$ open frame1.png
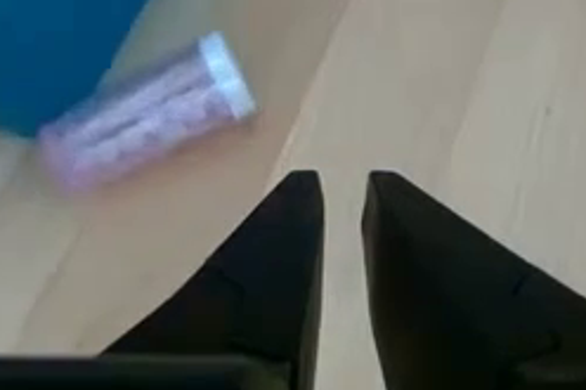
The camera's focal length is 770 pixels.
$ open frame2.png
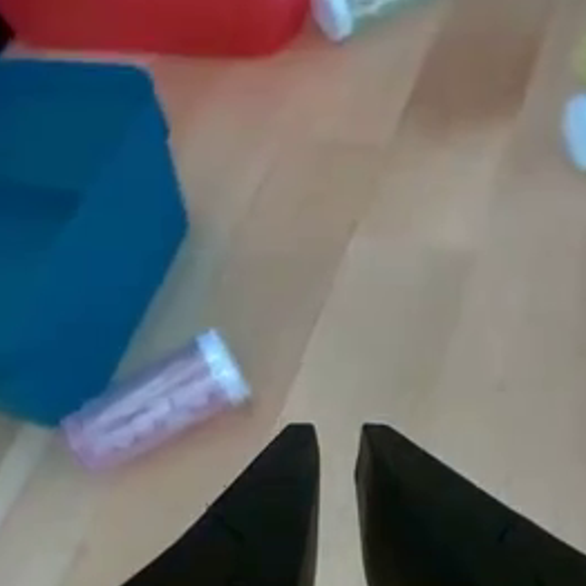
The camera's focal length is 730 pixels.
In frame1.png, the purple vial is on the left.
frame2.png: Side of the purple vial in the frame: left.
